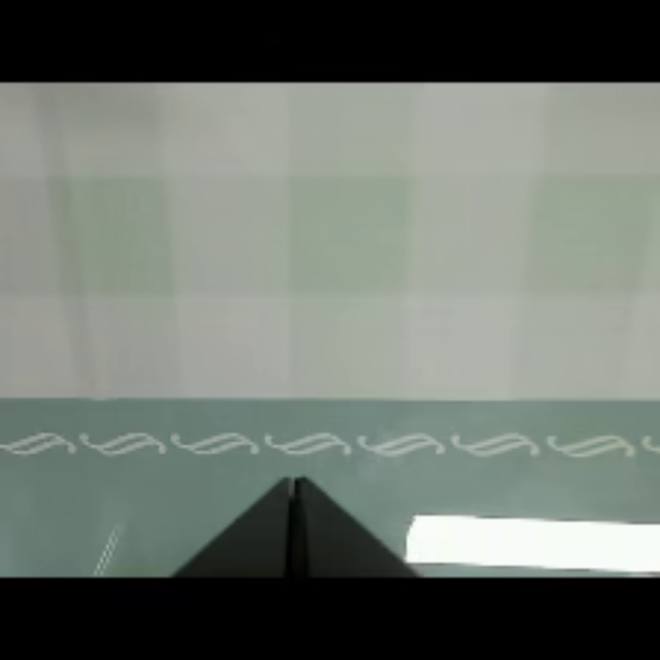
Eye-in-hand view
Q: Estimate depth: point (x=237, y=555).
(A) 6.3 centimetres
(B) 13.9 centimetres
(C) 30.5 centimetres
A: (B) 13.9 centimetres
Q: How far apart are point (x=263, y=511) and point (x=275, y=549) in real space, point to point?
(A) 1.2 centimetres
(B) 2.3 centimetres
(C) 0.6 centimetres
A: (B) 2.3 centimetres
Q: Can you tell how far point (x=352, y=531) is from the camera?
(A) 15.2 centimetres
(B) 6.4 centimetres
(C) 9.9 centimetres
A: (A) 15.2 centimetres
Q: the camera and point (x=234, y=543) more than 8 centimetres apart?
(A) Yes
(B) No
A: (A) Yes
